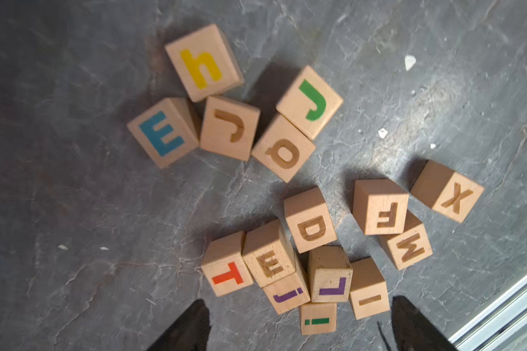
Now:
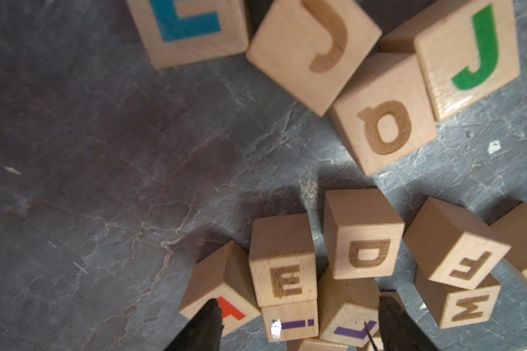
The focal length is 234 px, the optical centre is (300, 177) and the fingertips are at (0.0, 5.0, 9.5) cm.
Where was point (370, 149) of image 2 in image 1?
[281, 168]
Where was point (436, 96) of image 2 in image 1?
[303, 128]
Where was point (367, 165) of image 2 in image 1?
[284, 177]
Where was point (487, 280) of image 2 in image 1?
[410, 222]
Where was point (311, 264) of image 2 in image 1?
[280, 247]
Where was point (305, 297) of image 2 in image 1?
[287, 272]
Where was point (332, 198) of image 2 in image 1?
[286, 203]
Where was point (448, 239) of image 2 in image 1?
[365, 203]
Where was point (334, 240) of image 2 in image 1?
[289, 228]
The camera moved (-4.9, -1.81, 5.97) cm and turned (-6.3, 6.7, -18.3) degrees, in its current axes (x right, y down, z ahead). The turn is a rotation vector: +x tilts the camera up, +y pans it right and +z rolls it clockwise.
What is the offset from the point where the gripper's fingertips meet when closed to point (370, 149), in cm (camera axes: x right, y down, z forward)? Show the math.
Same point in image 1: (281, 168)
Lens distortion: small
With the camera's turn undone = (281, 168) rotated by (6.3, -6.7, 18.3) degrees = (261, 132)
Shift in x = 261 - 370 = -109 px
Pixels from centre = 261 - 300 = -39 px
Depth = (focal length * move right - pixels from centre * move ahead) / shift = (234 * (-4.9) - (-39) * 5.97) / (-109) = (-1146.6 - (-232.83)) / (-109) = -913.77 / (-109) = 8.4 cm
Right of the camera = (x - centre x) * depth / focal length = (370 - 300) * 8.4 / 234 = 2.5 cm
Down from the camera = (y - centre y) * depth / focal length = (149 - 177) * 8.4 / 234 = -1.0 cm
Offset = (right, down, depth) - fingertips = (2.5, -1.0, 8.4) - (0.0, 5.0, 9.5) = (2.5, -6.0, -1.1) cm
Between the fingers? no
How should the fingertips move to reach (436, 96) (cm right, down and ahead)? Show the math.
Same point in image 1: (303, 128)
Lens distortion: small
With the camera's turn undone = (303, 128) rotated by (6.3, -6.7, 18.3) degrees = (296, 100)
Shift in x = 296 - 436 = -140 px
Pixels from centre = 296 - 300 = -4 px
Depth = (focal length * move right - pixels from centre * move ahead) / shift = (234 * (-4.9) - (-4) * 5.97) / (-140) = (-1146.6 - (-23.88)) / (-140) = -1122.72 / (-140) = 8.0 cm
Right of the camera ~ 4.7 cm
Down from the camera ~ -2.6 cm
Offset = (right, down, depth) - fingertips = (4.7, -2.6, 8.0) - (0.0, 5.0, 9.5) = (4.7, -7.6, -1.5) cm
Between the fingers? no
